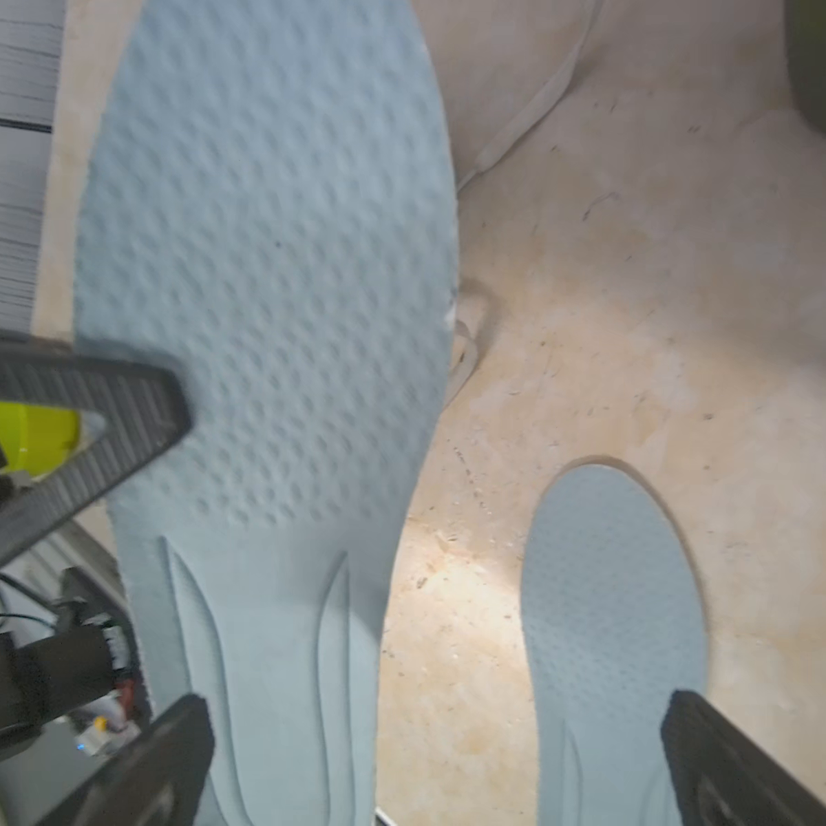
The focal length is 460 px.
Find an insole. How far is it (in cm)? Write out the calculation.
Position in the image: (610, 597)
Edge pixels: (527, 652), (705, 638)
Apparent size = sqrt((705 - 527)^2 + (652 - 638)^2) = 179 px
Actual size: about 8.4 cm
Distance from the camera = focal length * actual size / apparent size = 460 * 8.4 / 179 = 21.6 cm
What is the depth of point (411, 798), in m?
0.287
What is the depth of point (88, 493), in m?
0.098
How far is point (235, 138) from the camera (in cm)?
8.4
